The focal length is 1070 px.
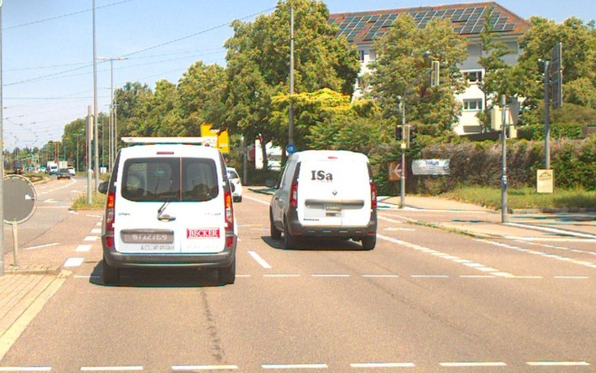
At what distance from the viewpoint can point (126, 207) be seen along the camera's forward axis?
1305cm

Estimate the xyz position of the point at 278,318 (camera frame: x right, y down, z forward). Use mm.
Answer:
(-201, 1272, 10865)

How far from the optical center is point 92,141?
3851cm

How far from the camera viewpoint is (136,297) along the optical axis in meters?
12.3

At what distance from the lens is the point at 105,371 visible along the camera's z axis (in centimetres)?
784

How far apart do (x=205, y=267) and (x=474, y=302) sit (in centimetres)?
323

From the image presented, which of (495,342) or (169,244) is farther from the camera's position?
(169,244)

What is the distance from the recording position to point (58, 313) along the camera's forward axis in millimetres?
10950

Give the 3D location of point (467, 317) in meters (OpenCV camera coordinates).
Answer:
(1.71, 1.26, 11.14)

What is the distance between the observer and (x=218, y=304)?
11.9 m

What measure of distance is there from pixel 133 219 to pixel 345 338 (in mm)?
4348

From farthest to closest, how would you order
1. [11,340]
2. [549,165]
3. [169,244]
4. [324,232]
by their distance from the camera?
[549,165], [324,232], [169,244], [11,340]

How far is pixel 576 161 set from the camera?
46.2 m

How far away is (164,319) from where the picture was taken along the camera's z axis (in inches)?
422

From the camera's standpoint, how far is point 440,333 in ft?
32.9

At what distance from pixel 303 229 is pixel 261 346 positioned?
10.1 m

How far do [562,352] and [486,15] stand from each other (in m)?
72.9

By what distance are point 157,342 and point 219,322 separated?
1190 mm

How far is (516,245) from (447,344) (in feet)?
41.8

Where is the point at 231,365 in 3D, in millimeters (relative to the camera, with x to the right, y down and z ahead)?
(-522, 1312, 8292)

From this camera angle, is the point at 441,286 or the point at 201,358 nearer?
the point at 201,358

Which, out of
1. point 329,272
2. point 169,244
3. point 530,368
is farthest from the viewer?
point 329,272

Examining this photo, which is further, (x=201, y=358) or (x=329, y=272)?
(x=329, y=272)
